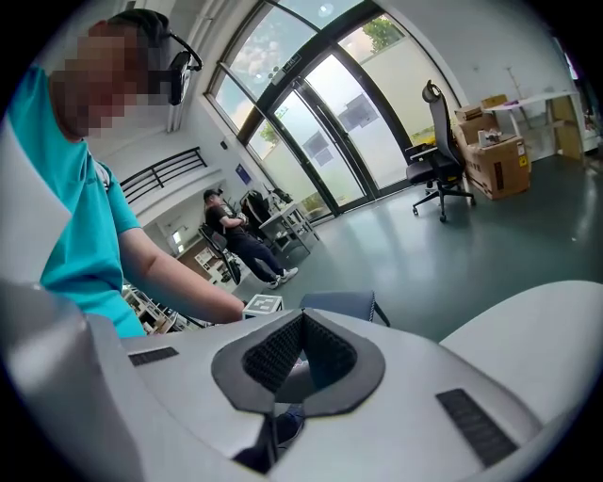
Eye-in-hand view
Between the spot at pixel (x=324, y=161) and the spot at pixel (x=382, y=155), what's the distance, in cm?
My estimate is 92.0 cm.
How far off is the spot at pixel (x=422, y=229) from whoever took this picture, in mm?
Its depth is about 1093 mm.
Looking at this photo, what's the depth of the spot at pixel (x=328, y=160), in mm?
Around 2183 mm.
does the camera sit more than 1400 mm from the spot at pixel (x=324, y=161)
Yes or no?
yes
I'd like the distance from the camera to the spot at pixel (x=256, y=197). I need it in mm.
That's 2813 mm.
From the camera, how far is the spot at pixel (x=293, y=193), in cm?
Looks like 294.1 cm.
